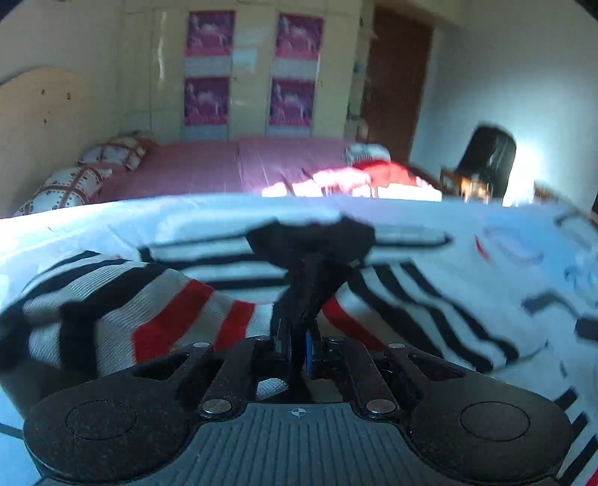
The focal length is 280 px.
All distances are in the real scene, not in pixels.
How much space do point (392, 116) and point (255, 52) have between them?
1856mm

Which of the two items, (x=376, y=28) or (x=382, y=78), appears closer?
(x=376, y=28)

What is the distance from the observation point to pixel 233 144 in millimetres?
1730

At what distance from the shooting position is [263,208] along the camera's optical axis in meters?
0.373

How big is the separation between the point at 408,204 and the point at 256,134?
2.236m

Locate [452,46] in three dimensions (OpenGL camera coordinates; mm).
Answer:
(1757, 2460, -2161)

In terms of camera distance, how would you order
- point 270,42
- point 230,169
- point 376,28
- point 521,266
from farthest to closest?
point 376,28 > point 270,42 > point 230,169 > point 521,266

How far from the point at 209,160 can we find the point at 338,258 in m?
1.400

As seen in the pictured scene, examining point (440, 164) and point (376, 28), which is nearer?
point (376, 28)

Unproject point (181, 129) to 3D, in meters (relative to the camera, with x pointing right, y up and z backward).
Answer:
(-1.033, 1.150, -2.129)

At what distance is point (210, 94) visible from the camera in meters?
2.016

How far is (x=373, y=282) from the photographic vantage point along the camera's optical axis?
26.5 cm

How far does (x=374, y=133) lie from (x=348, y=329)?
132.38 inches

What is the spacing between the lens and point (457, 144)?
8.495 feet

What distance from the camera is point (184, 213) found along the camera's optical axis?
0.348 metres

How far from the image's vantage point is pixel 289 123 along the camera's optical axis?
236.0cm

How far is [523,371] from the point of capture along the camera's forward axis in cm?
18.0

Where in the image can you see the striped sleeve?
(156, 313)
